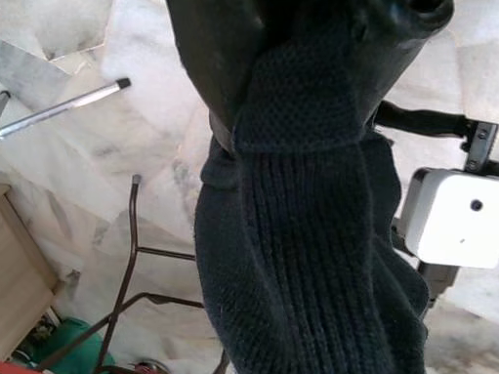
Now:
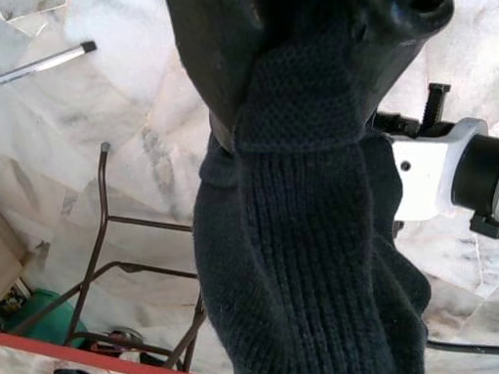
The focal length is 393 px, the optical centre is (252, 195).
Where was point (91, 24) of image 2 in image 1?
[126, 62]
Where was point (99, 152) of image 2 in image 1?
[130, 184]
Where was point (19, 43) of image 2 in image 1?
[59, 81]
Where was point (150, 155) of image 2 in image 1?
[180, 187]
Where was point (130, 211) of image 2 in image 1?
[159, 242]
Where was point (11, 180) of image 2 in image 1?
[46, 210]
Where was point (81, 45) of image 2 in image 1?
[116, 82]
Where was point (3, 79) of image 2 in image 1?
[43, 115]
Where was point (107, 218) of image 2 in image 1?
[137, 248]
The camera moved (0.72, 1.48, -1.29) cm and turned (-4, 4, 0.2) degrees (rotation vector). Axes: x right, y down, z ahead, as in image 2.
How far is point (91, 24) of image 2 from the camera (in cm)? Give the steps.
Same point in image 1: (126, 62)
Lens distortion: small
With the camera's turn undone = (126, 62) rotated by (4, -4, -0.2) degrees = (91, 27)
Disparity in y = 27 − 24 = 3 px, too small to triangulate
Depth ≈ 96.0 cm
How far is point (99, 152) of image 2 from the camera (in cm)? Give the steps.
Same point in image 1: (130, 184)
Lens distortion: small
With the camera's turn undone = (130, 184) rotated by (4, -4, -0.2) degrees = (98, 156)
Disparity in y = 156 − 152 = 4 px, too small to triangulate
Depth ≈ 122.5 cm
